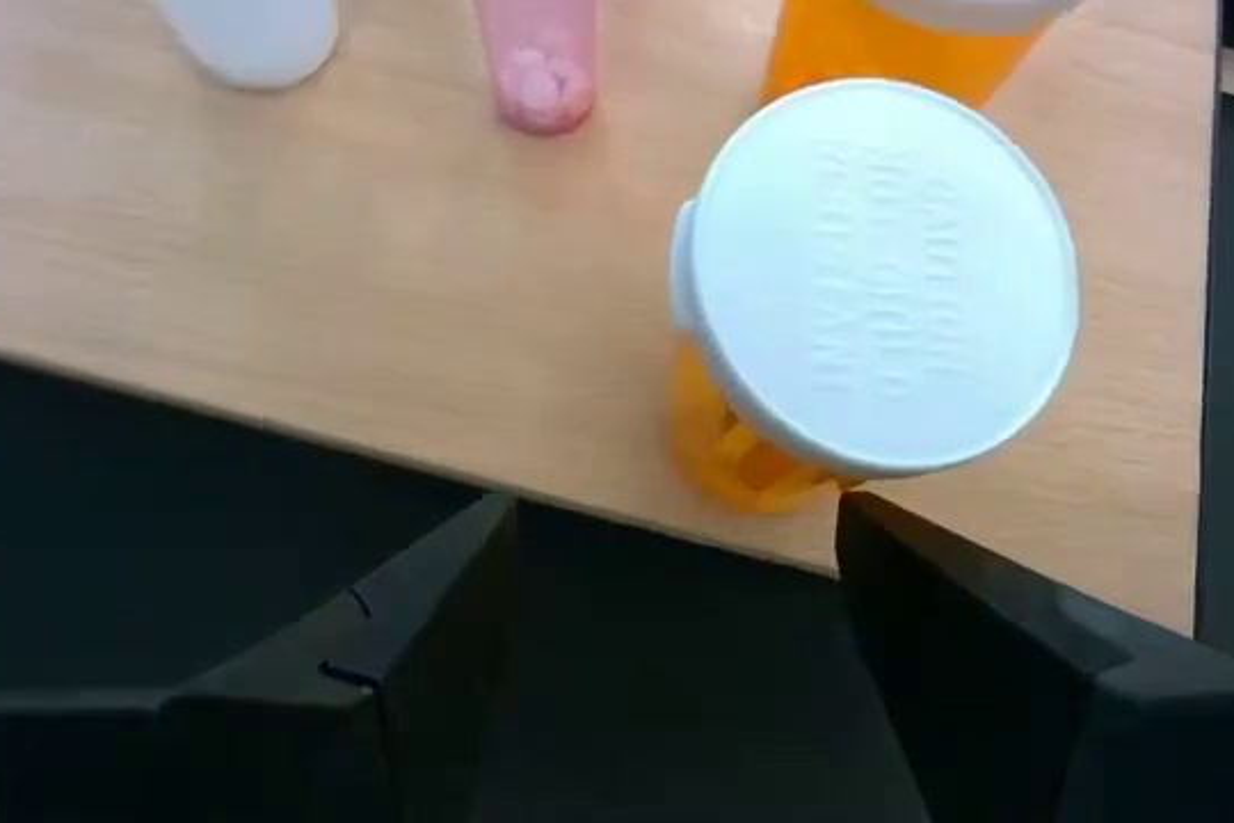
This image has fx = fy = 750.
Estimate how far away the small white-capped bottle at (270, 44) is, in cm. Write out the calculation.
True size ≈ 3.0 cm
Edges: (183, 44), (334, 44)
Apparent size = 334 - 183 = 151 px
Depth = focal length · true size / apparent size = 750 · 3.0 / 151 = 14.9 cm
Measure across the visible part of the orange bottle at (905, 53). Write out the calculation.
True size ≈ 4.1 cm
Edges: (773, 53), (1024, 53)
Apparent size = 1024 - 773 = 251 px
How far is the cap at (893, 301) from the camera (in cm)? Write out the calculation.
True size ≈ 4.6 cm
Edges: (769, 105), (987, 449)
Apparent size = √((987 - 769)² + (449 - 105)²) = 407 px
Depth = focal length · true size / apparent size = 750 · 4.6 / 407 = 8.5 cm
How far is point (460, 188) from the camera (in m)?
0.165
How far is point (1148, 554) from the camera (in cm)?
14.1
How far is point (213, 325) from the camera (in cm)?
15.7
